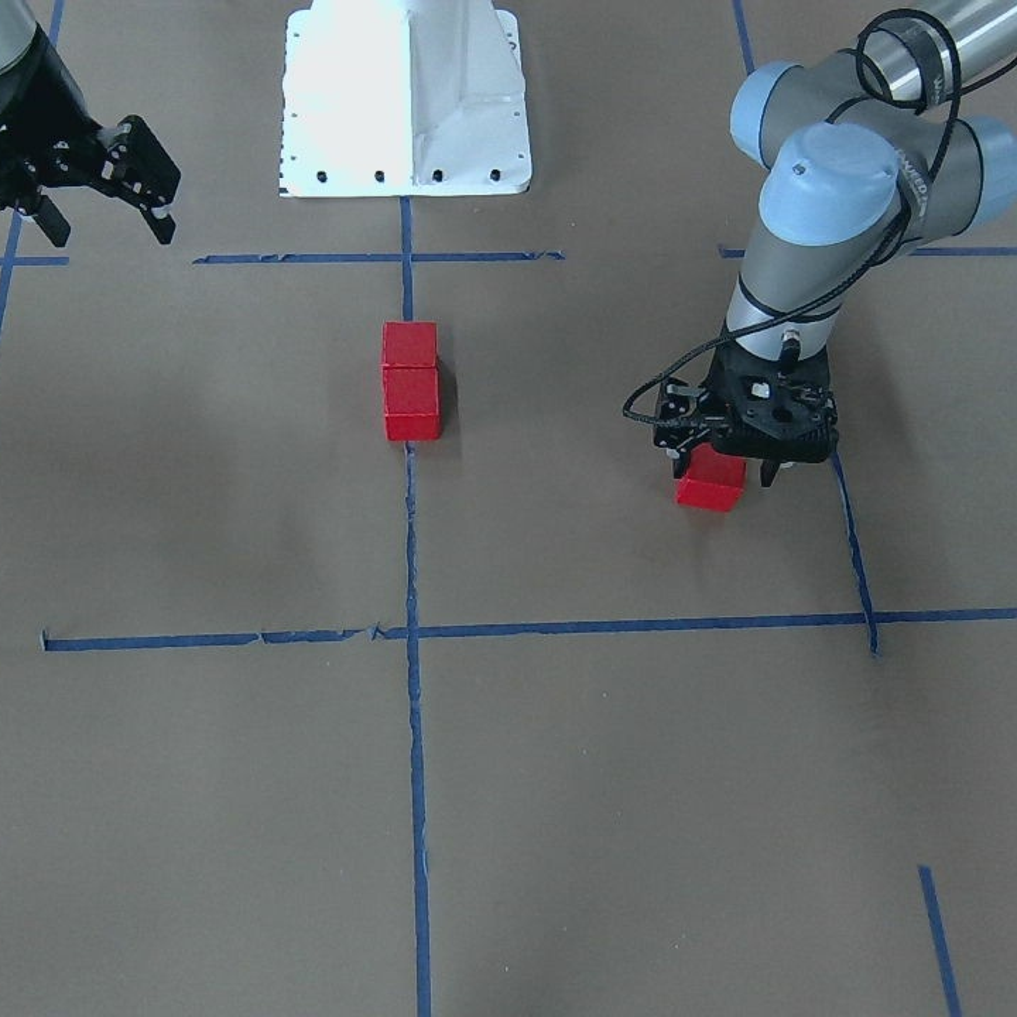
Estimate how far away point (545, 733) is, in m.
0.807
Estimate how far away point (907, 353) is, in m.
0.974
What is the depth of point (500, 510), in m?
0.886
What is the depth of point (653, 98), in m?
1.109
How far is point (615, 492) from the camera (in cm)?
89.9
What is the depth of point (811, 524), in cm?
89.3
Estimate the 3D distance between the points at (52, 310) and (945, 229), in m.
0.793
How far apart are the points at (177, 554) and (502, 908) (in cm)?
40.3
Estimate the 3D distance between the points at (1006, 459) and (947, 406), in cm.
7.5
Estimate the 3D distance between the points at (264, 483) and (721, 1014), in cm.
57.2
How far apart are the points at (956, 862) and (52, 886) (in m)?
0.706
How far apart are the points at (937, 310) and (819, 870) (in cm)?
58.3
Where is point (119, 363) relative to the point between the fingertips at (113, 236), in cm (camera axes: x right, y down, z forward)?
-5.7, 7.3, 16.7
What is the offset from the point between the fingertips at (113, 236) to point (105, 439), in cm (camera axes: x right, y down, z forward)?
-5.9, 14.8, 13.6
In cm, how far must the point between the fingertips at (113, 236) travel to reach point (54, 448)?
22.5
